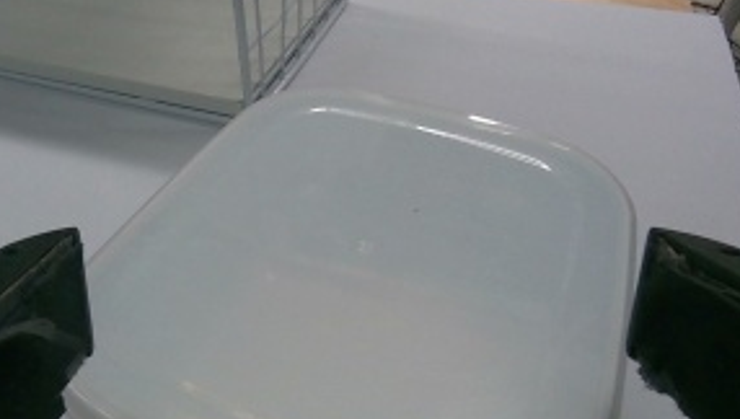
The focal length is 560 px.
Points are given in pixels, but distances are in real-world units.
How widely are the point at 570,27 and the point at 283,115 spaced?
20.6cm

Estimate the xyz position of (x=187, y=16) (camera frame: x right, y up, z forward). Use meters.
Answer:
(-0.111, 0.117, 0.331)

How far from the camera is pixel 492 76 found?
320mm

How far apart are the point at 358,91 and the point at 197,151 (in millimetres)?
91

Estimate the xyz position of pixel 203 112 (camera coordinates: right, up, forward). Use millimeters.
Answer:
(-85, 49, 277)

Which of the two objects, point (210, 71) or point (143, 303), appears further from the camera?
point (210, 71)

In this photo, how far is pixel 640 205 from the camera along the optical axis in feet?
0.821

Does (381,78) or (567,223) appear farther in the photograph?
(381,78)

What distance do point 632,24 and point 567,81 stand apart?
94 millimetres

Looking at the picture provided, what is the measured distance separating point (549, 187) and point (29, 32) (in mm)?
299

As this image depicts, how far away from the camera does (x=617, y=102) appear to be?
1.013 feet

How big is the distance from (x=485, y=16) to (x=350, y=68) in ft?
0.370

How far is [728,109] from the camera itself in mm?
309

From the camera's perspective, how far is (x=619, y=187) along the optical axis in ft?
0.839

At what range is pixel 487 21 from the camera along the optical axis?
369 millimetres

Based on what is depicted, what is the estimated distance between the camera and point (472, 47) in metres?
0.342

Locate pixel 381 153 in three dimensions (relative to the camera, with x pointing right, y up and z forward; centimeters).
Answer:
(0.5, 2.6, 26.2)

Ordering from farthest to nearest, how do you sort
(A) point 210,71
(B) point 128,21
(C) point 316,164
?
(B) point 128,21, (A) point 210,71, (C) point 316,164

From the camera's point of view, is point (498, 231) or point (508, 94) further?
point (508, 94)

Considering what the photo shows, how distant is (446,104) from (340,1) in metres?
0.133

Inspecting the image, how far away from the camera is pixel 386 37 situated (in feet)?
1.137

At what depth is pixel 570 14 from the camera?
1.265 feet

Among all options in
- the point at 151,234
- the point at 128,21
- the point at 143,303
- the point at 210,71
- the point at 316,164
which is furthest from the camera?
the point at 128,21
